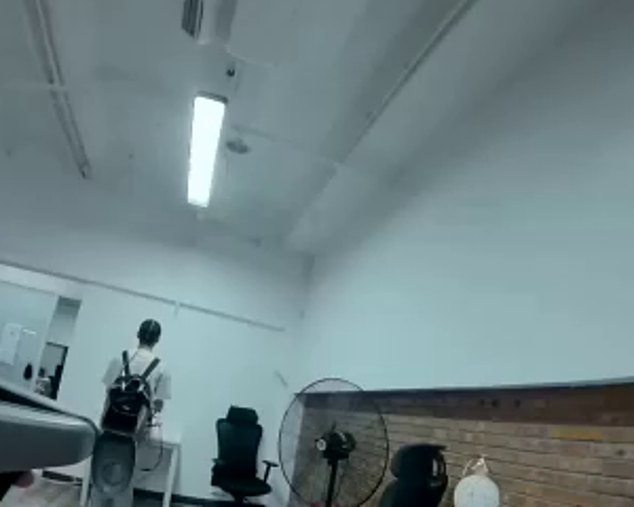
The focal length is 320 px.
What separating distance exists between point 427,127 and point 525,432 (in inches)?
77.29

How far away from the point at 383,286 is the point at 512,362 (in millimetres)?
1246

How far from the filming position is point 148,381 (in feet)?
7.37

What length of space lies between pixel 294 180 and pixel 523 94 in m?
2.00

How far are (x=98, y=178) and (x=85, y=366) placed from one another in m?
2.20

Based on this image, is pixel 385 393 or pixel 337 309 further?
pixel 337 309

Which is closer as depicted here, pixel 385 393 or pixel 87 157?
pixel 385 393

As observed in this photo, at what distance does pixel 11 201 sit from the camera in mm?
3118

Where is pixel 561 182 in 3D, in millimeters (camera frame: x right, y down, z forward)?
(1014, -356, 1245)

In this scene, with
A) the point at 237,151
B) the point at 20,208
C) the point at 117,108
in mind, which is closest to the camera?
the point at 237,151

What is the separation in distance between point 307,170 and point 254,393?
92.94 inches

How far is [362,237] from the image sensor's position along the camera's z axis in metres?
2.96

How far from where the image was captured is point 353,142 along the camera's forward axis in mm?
2522

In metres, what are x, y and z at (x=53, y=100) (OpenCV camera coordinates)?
(-2.251, -1.544, 2.418)

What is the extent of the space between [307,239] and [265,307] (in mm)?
923

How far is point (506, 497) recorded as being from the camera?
0.98 m

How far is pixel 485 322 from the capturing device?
1.38m

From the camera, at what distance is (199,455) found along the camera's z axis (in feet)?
9.04

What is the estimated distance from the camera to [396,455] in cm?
111.5

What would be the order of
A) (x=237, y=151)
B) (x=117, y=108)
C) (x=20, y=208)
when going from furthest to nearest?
1. (x=20, y=208)
2. (x=117, y=108)
3. (x=237, y=151)

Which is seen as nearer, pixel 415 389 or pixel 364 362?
pixel 415 389

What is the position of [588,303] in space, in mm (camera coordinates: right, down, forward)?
(958, 108, 964)

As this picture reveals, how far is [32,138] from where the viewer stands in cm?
298.0
